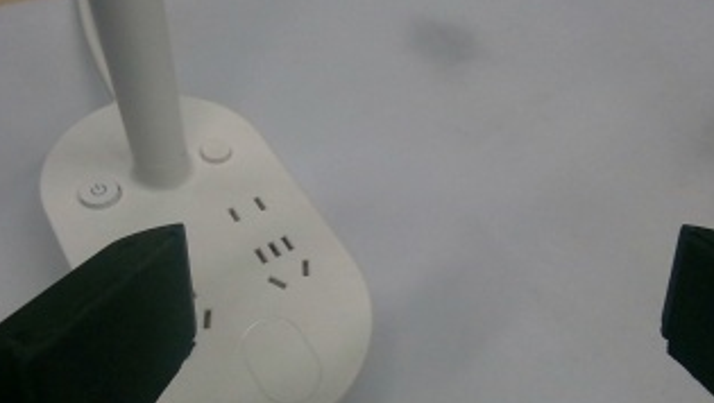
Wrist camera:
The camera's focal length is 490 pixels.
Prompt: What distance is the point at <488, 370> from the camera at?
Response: 230 millimeters

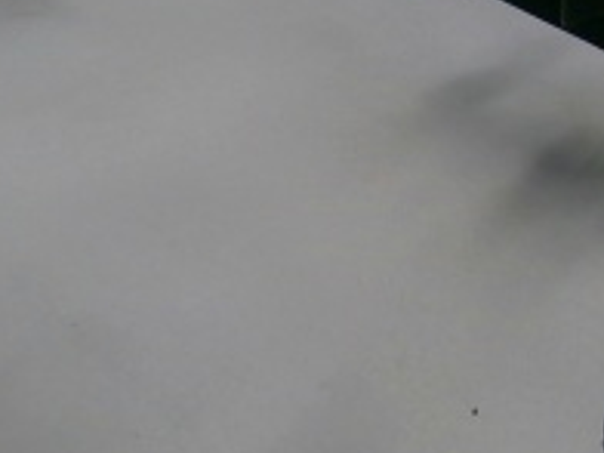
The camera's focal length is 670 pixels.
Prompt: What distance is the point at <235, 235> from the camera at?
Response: 245 millimeters

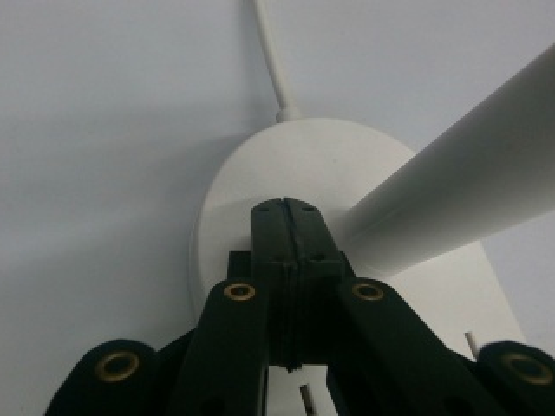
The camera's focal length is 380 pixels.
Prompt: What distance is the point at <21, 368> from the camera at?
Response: 110 millimeters

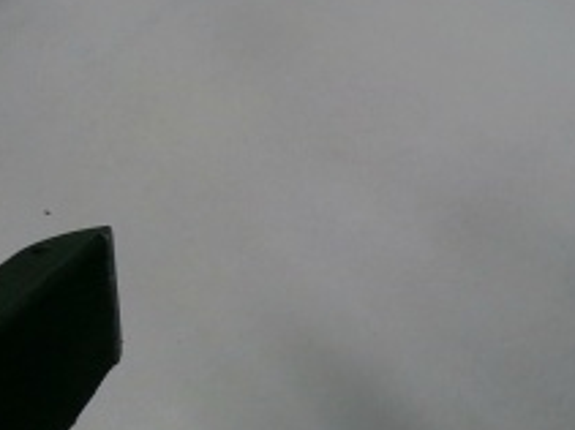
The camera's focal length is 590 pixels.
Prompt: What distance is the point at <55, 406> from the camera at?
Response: 82 millimeters

